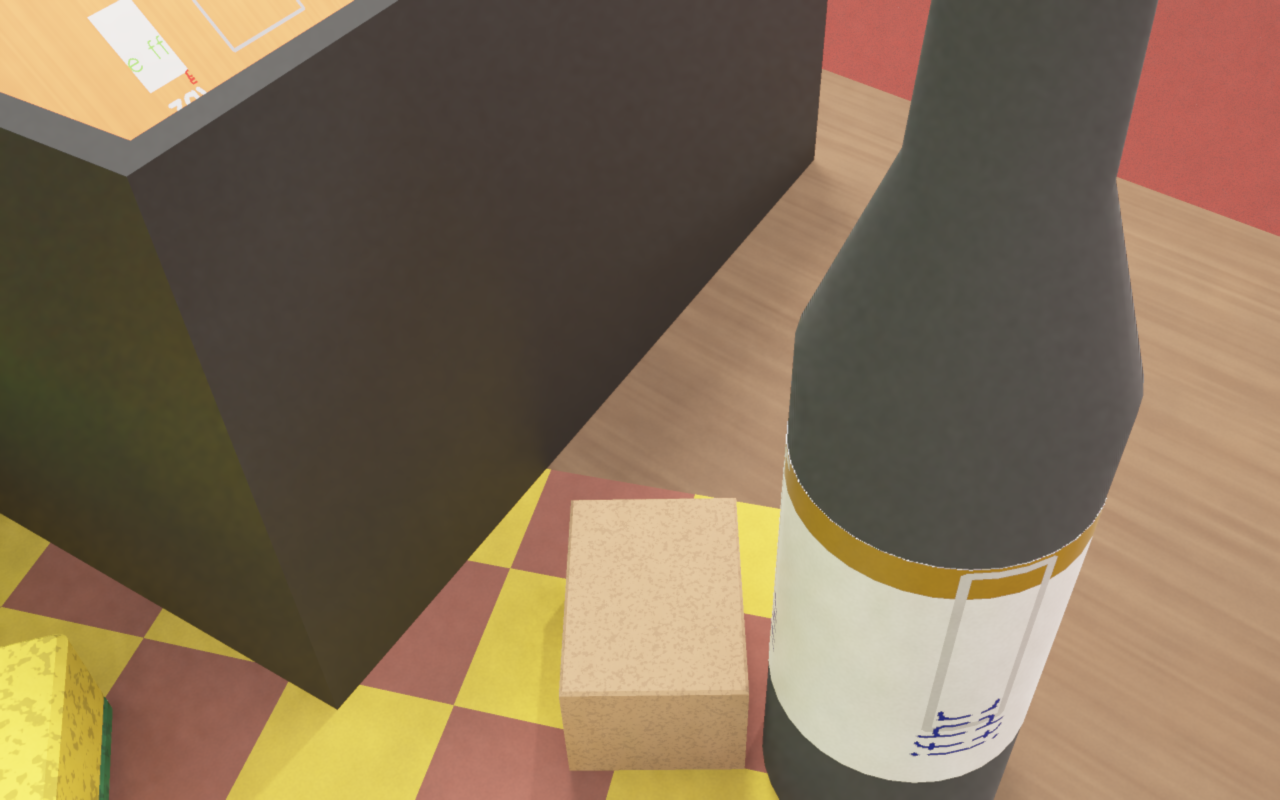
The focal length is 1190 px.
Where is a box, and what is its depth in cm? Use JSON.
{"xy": [654, 636], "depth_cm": 29.0}
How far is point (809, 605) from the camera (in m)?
0.236
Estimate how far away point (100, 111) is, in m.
0.331
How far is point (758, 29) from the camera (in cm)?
40.4
